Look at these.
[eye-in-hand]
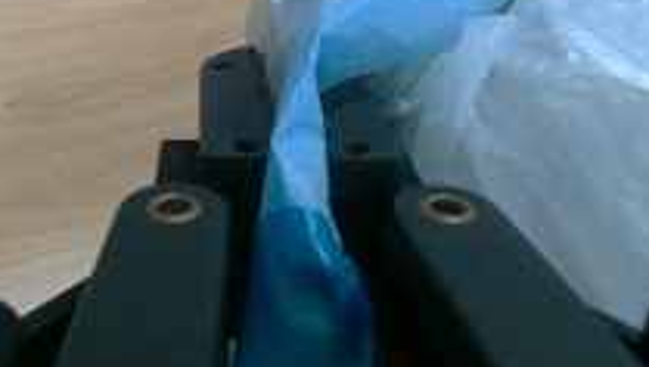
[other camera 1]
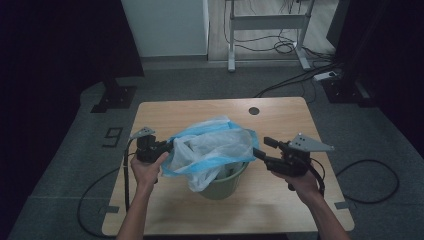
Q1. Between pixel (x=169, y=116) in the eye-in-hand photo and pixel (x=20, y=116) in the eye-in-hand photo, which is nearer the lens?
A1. pixel (x=20, y=116) in the eye-in-hand photo

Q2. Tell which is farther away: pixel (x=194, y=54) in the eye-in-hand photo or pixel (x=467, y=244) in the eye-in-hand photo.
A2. pixel (x=194, y=54) in the eye-in-hand photo

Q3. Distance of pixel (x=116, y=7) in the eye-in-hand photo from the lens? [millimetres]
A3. 387mm

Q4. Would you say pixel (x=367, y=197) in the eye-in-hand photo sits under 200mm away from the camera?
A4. yep

